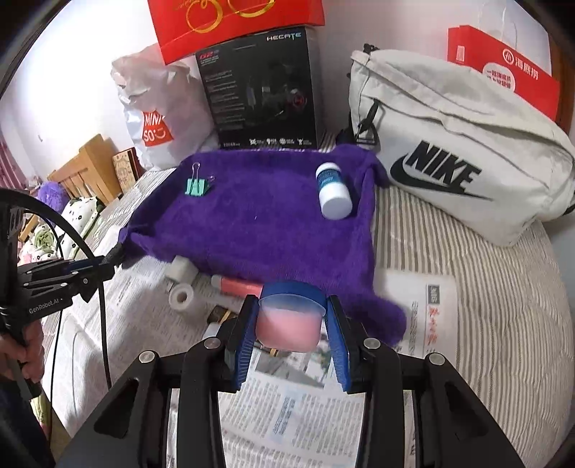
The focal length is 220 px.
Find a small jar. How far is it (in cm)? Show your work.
Pixel: (336, 203)
Edges: (319, 193), (347, 188)
Size in the image = sqrt((347 - 319)**2 + (193 - 188)**2) = 28 px
Real size ~ 3.3 cm
Distance = focal length * real size / size in the image = 220 * 3.3 / 28 = 25.9 cm
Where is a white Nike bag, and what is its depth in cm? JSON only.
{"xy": [458, 140], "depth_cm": 17.6}
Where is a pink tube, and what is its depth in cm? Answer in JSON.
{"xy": [238, 288], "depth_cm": 20.5}
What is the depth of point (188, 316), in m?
0.191
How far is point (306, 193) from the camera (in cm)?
29.4
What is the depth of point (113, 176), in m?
0.680
